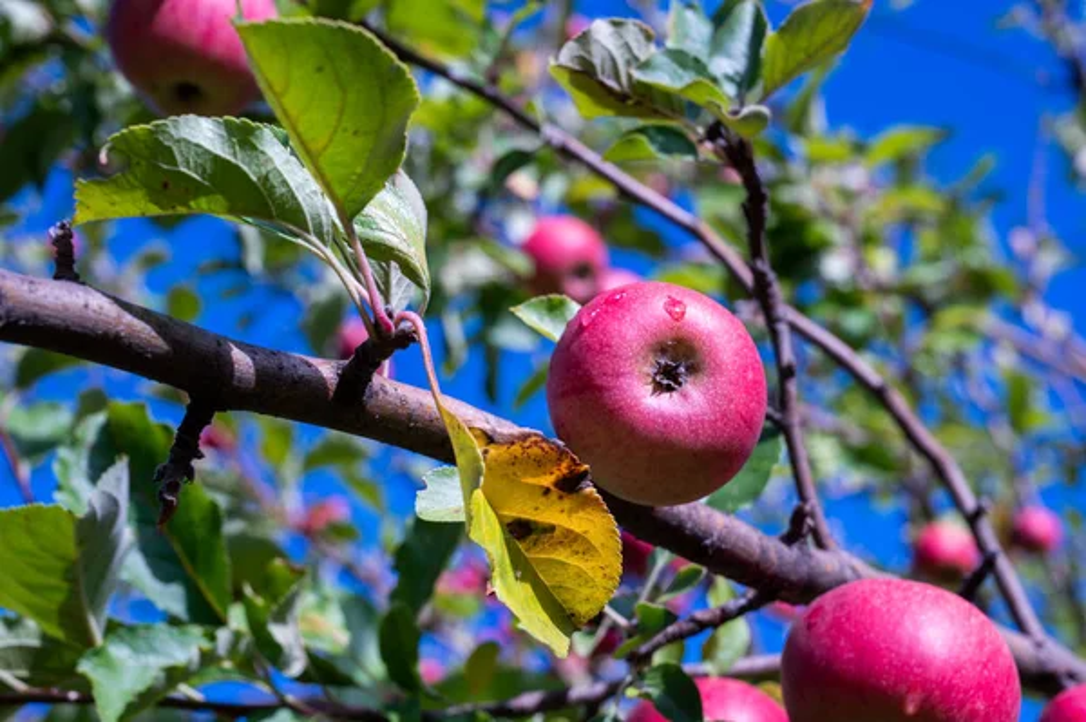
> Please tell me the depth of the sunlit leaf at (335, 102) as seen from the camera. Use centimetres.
~47.4 centimetres
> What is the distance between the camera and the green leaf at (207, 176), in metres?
~0.486 metres
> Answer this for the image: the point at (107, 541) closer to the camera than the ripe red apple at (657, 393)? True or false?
false
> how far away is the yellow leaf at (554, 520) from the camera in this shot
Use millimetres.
~494 millimetres
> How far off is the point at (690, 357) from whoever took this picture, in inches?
~22.5 inches
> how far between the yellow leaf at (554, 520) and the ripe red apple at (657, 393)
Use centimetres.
~7.8 centimetres
